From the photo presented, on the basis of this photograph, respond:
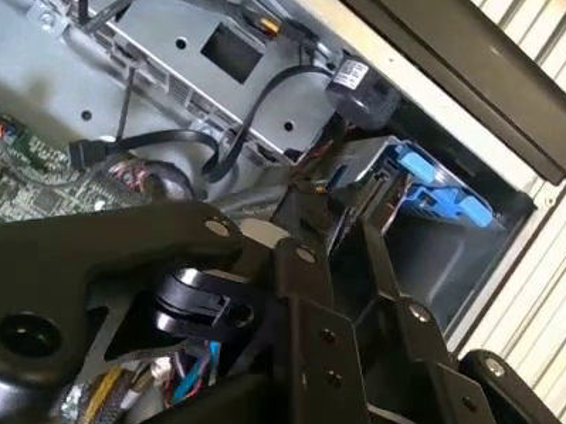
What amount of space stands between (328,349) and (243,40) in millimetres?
207

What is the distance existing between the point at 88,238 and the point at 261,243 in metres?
0.042

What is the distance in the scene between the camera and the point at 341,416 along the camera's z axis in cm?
7.4

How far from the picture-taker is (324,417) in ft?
0.238

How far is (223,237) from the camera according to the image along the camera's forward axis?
0.366 feet

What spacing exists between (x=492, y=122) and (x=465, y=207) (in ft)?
0.116

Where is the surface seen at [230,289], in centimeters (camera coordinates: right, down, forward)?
(-1.0, 1.5, 10.6)

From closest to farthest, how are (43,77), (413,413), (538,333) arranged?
(413,413), (43,77), (538,333)

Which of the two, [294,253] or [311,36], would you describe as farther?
[311,36]

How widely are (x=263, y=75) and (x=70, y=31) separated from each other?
0.137 meters

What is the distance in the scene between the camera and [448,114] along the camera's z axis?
0.215 meters

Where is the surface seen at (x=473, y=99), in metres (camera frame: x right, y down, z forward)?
(0.073, -0.043, 0.217)

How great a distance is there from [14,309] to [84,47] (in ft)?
0.982

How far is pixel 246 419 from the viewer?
3.02 inches

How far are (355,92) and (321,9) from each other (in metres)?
0.044

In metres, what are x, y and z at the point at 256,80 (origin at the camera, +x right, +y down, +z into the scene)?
(-0.012, -0.061, 0.268)

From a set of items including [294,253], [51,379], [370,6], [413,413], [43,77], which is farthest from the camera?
[43,77]

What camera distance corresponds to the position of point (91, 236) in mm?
90

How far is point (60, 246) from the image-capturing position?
0.084 meters

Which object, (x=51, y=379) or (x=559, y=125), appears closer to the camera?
(x=51, y=379)

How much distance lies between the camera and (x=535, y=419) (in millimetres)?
99

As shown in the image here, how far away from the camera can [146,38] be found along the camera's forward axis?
10.13 inches

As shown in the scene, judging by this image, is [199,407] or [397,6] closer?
[199,407]
